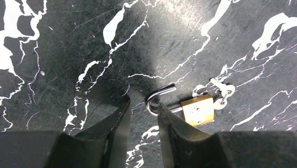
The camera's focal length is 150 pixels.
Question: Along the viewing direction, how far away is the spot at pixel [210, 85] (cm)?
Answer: Close to 15.0 centimeters.

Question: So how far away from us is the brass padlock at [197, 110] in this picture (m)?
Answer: I'd estimate 0.157 meters.

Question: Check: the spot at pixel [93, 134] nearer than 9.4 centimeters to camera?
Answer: yes

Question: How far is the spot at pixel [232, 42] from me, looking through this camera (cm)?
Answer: Depth: 12.5 centimeters.

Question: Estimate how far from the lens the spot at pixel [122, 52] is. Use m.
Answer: About 0.117 meters from the camera.

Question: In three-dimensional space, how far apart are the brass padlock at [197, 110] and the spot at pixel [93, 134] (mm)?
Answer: Estimated: 116 millimeters.

